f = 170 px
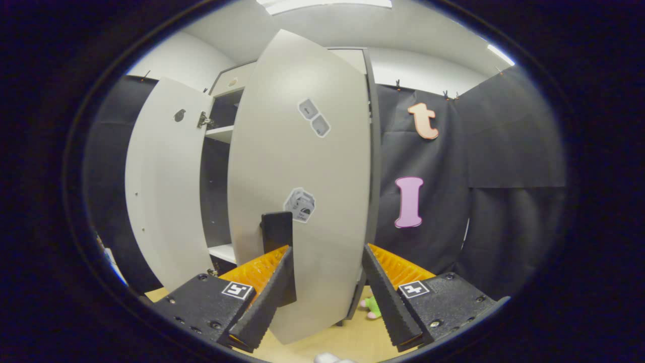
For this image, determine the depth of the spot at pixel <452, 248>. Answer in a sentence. That's 72.8 centimetres.
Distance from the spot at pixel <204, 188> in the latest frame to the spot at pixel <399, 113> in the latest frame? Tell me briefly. Approximately 104.1 centimetres.
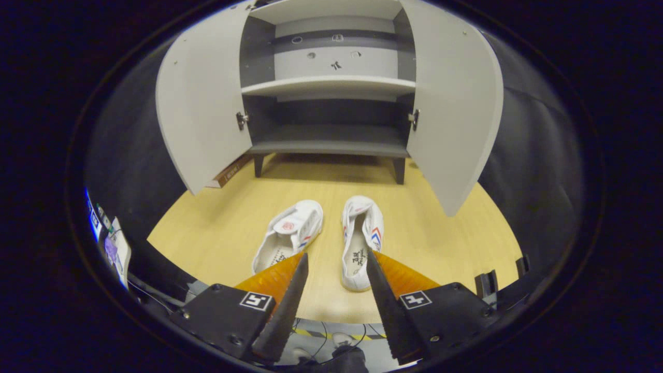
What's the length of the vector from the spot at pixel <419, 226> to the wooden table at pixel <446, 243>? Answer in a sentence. I'd say 8.5 centimetres.
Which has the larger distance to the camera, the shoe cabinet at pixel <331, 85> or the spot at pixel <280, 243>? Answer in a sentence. The shoe cabinet at pixel <331, 85> is farther.
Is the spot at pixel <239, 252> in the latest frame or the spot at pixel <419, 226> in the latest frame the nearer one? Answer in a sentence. That would be the spot at pixel <239, 252> in the latest frame.
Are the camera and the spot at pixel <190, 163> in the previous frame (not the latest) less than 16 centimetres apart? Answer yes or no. No
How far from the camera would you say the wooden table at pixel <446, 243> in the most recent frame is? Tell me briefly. 29.6 centimetres from the camera.
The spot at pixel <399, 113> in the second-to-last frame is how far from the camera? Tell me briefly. Roughly 79.7 centimetres.
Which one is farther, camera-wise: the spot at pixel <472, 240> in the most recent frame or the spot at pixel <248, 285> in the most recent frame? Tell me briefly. the spot at pixel <472, 240> in the most recent frame
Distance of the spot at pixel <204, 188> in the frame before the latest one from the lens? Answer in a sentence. I'd estimate 41.9 centimetres.
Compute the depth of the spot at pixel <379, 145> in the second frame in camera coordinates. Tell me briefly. 42.4 centimetres, roughly.
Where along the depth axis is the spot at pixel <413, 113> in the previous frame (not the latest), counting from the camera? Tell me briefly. 78.0 centimetres.
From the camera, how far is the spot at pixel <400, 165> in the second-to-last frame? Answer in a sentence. It's about 78.4 centimetres away.
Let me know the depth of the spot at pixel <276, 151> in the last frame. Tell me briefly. 42.6 centimetres.
